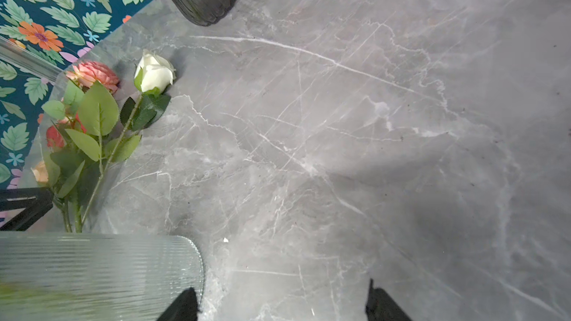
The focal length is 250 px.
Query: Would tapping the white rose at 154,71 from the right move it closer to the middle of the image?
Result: no
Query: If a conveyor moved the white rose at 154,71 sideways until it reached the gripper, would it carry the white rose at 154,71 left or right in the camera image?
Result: right
